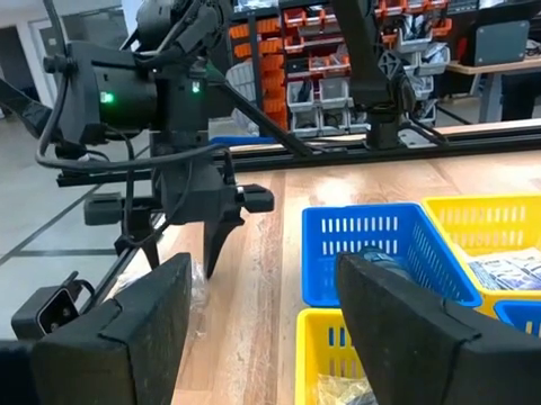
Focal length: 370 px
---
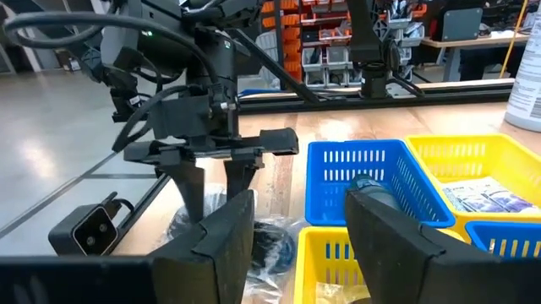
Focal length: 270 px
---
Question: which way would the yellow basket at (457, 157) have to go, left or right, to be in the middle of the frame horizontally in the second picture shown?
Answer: left

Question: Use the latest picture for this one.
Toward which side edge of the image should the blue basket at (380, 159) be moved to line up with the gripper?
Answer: left

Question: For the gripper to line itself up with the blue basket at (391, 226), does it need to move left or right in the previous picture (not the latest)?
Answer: right

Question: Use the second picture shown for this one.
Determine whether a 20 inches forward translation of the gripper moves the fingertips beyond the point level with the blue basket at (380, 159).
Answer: yep

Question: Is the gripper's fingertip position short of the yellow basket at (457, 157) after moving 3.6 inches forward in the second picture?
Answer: yep

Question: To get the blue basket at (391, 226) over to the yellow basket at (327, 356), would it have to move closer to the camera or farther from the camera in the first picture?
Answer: closer

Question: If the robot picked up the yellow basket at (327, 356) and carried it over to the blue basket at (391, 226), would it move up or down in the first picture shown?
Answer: up

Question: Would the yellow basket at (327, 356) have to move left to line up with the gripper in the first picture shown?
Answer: yep

